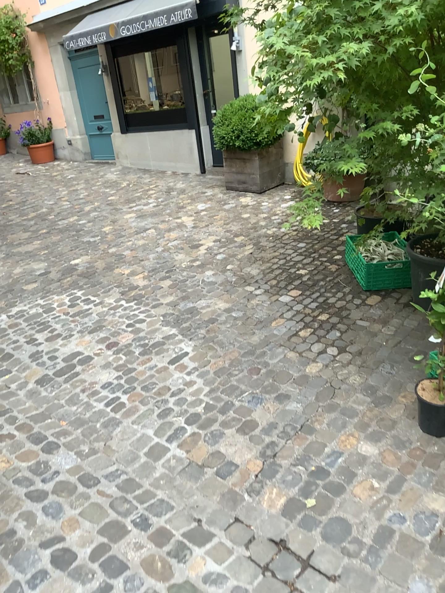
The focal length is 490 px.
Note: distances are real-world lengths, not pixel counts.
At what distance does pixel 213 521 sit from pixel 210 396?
783 mm

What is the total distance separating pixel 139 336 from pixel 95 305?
2.17 ft

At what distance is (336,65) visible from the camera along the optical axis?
1.87m

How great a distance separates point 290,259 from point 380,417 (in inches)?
81.9

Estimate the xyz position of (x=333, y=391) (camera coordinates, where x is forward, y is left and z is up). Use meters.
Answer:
(2.53, -0.57, -0.52)

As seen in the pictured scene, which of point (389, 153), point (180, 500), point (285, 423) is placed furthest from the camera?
point (389, 153)

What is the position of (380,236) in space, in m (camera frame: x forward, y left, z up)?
(3.85, -1.23, 0.42)

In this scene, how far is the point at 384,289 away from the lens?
348 centimetres

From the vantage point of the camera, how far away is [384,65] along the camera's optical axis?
2164mm

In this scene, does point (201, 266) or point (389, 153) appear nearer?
point (389, 153)

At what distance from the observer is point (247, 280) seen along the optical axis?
12.8ft

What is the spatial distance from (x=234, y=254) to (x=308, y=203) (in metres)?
2.33

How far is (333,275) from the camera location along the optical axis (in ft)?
12.6

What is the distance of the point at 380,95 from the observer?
2.35 meters

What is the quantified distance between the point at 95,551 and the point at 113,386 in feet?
3.51

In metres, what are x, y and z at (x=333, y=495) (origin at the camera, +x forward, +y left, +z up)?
(1.94, -0.44, -0.81)

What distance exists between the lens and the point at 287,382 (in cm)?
264

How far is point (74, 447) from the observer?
2.32 m

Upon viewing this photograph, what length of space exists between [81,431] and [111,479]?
0.40m

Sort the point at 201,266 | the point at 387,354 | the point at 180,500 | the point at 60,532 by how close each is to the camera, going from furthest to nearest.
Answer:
the point at 201,266 → the point at 387,354 → the point at 180,500 → the point at 60,532

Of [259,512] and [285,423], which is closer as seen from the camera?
[259,512]

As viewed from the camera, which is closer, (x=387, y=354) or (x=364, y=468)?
(x=364, y=468)

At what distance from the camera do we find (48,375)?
292 cm
